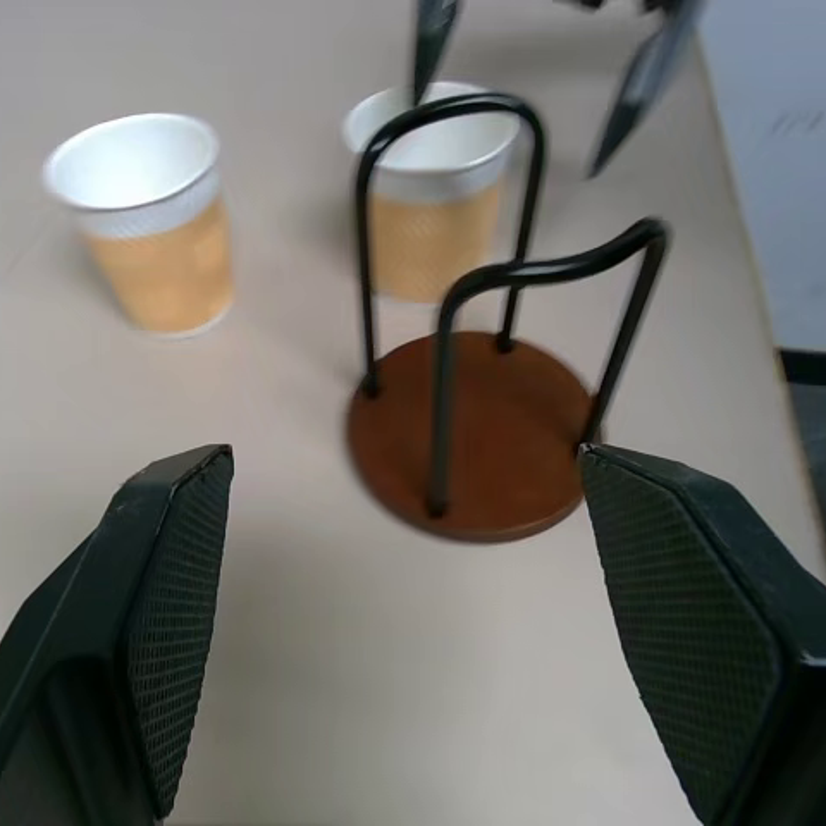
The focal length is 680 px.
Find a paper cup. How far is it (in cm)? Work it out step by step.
Pixel: (138, 181)
Opposite edges: (106, 122), (226, 310)
Size in the image = √((226 − 106)² + (310 − 122)²) = 223 px
Actual size ≈ 10.3 cm
Depth = focal length × actual size / size in the image = 680 × 10.3 / 223 = 31.4 cm
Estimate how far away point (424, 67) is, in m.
0.28
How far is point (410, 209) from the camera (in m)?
0.29
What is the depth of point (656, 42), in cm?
25.3
